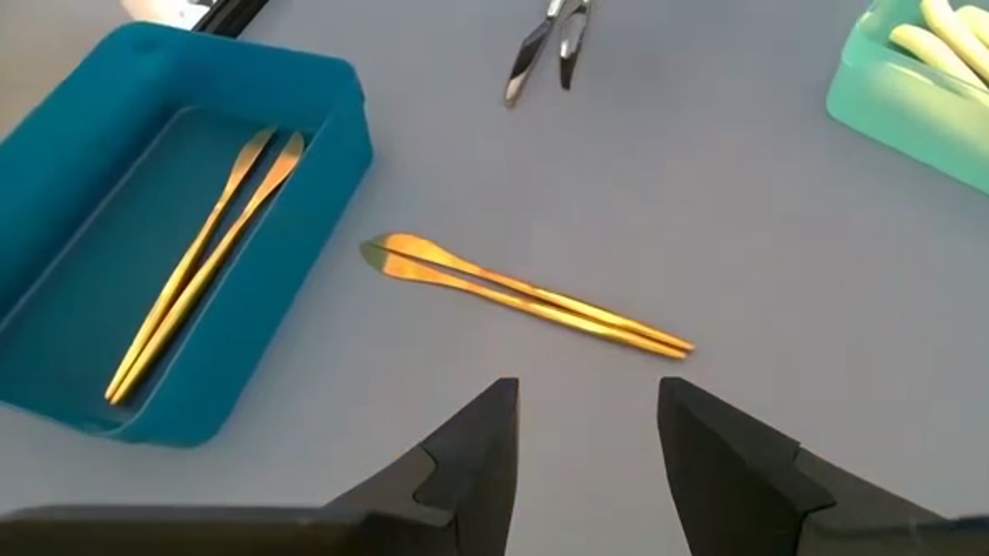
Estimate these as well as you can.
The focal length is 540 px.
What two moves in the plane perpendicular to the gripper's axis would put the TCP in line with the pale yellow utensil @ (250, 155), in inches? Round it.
left: 9 inches; up: 1 inch
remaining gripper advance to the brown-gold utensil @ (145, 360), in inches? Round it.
7 inches
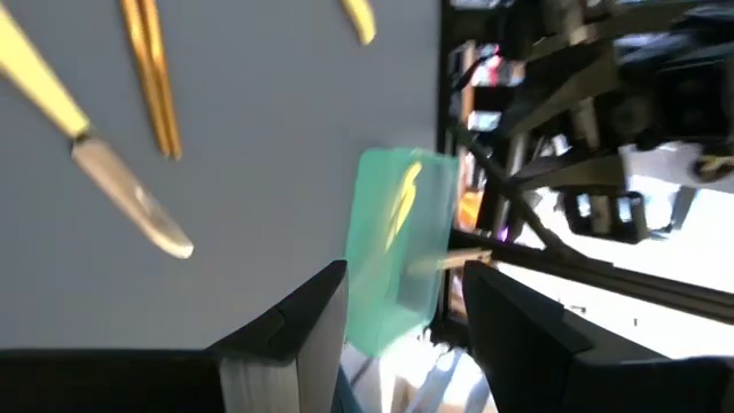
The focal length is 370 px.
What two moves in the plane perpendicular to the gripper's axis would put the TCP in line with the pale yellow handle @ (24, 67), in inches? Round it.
left: 7 inches; up: 2 inches
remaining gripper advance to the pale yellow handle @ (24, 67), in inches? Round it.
4 inches
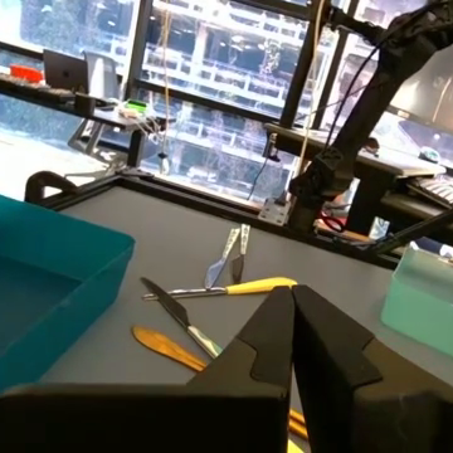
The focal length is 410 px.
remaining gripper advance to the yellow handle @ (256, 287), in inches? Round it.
15 inches
